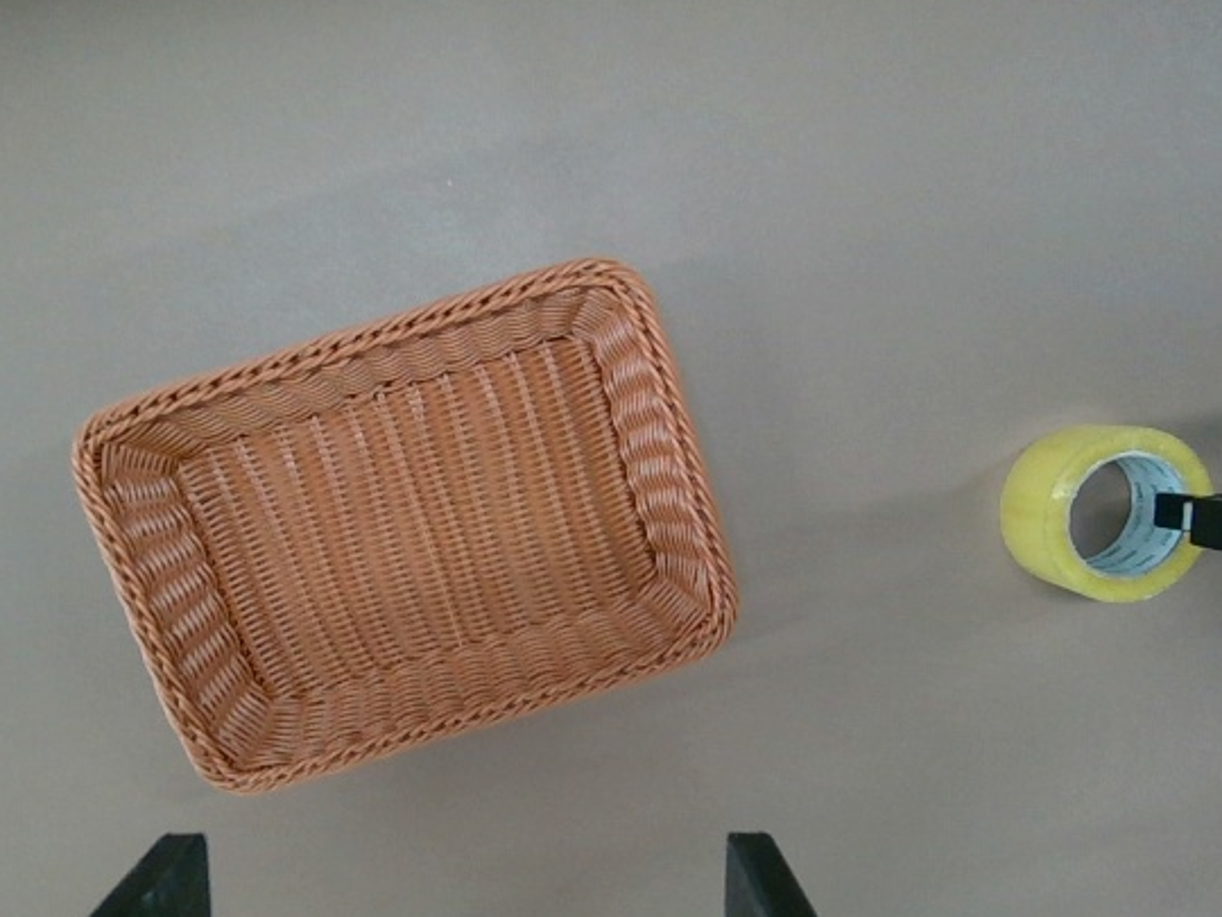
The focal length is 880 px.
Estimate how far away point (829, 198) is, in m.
0.546
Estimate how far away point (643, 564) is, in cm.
57.2
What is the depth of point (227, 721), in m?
0.538
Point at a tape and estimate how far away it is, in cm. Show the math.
Pixel: (1042, 515)
Edges: (1088, 596), (1118, 427)
Span in the image = √((1118 - 1088)² + (596 - 427)²) = 172 px
Real span ≈ 10.8 cm
Distance from the camera = focal length × real span / span in the image = 880 × 10.8 / 172 = 55.3 cm
